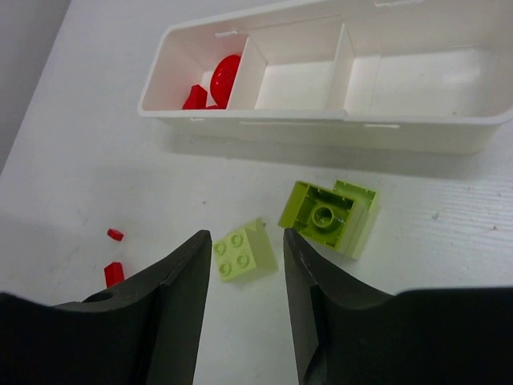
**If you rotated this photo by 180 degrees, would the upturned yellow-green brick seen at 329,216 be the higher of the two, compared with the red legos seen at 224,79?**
Yes

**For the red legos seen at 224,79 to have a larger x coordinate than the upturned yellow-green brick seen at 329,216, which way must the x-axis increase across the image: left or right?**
Left

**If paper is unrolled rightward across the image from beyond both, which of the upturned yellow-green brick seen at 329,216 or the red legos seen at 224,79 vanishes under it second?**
The upturned yellow-green brick

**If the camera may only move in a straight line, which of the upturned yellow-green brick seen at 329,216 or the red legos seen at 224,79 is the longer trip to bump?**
The red legos

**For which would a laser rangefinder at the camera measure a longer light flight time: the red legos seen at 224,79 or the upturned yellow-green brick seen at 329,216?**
The red legos

